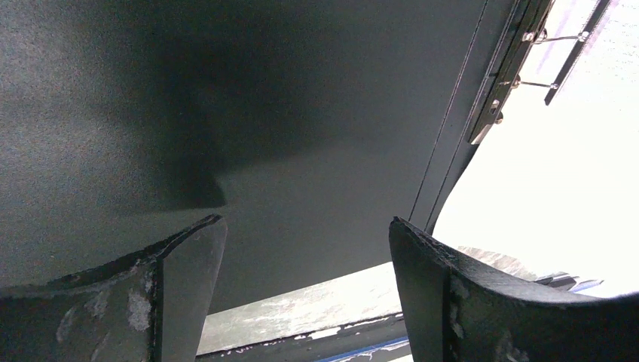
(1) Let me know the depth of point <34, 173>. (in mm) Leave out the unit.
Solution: 119
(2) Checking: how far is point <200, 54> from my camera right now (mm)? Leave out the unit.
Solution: 115
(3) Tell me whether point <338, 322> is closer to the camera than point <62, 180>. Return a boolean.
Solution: false
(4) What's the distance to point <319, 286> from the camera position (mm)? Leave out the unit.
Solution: 248
